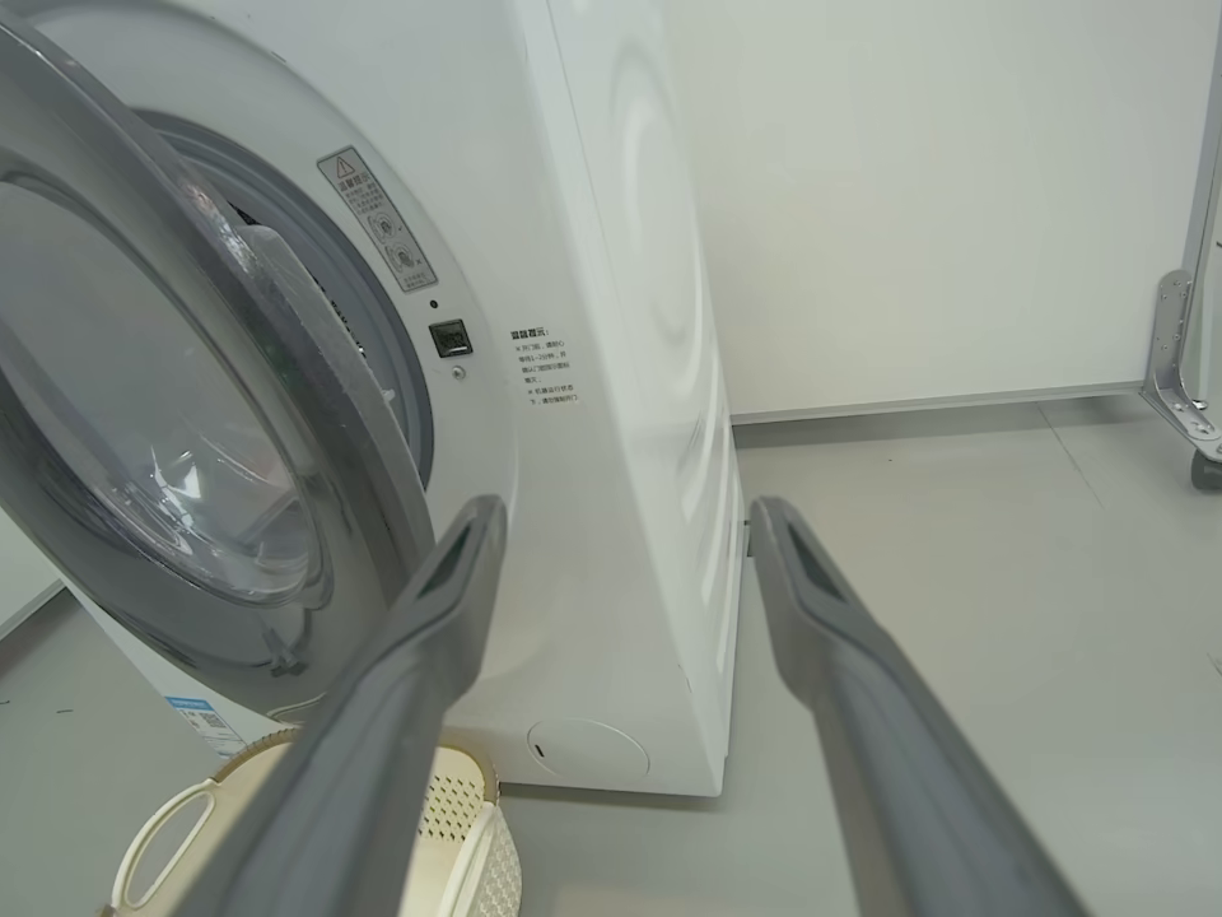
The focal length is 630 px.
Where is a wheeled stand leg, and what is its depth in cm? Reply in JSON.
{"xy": [1217, 456], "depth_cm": 73.6}
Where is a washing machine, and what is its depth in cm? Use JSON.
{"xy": [294, 205], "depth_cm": 34.4}
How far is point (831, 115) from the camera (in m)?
0.757
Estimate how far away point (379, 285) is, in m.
0.366
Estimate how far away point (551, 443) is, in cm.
37.8
